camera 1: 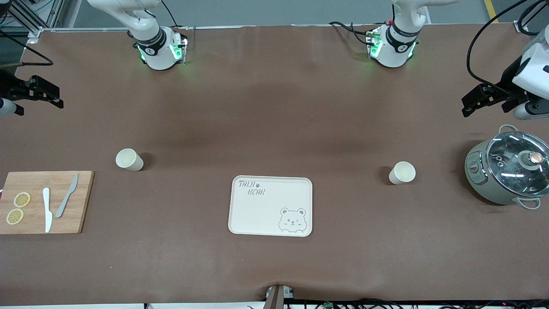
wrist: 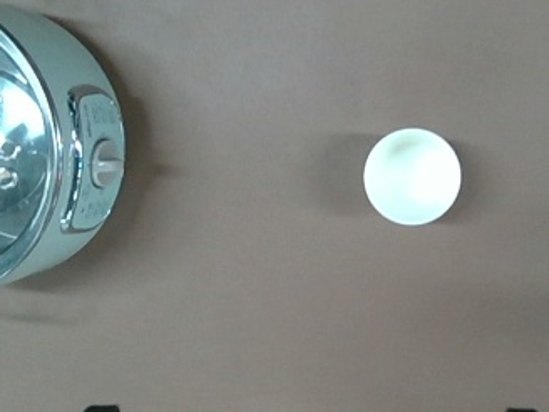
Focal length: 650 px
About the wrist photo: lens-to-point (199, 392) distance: 0.657m
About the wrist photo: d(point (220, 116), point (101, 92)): 0.108m
